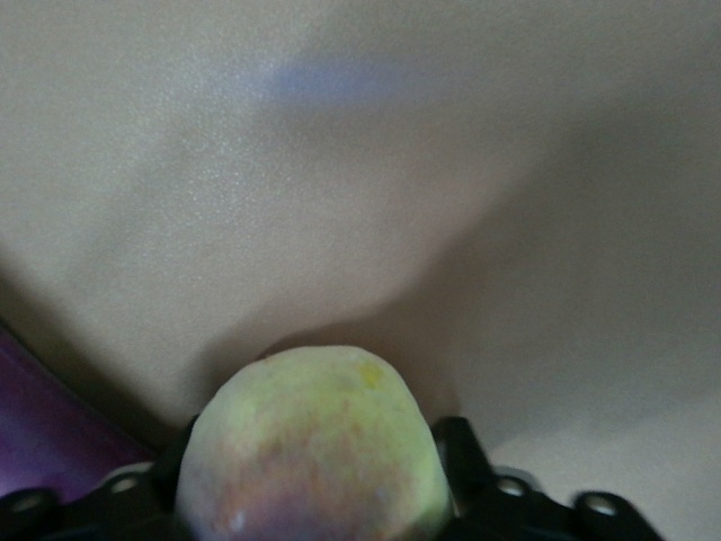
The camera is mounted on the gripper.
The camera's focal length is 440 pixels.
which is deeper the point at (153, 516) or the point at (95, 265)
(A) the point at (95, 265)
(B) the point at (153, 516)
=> A
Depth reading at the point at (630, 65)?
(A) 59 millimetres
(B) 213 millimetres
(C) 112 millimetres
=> C
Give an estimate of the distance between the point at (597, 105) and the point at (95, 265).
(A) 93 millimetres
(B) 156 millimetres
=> B
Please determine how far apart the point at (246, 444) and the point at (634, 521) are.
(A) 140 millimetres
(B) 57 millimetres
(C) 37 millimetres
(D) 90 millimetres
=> D
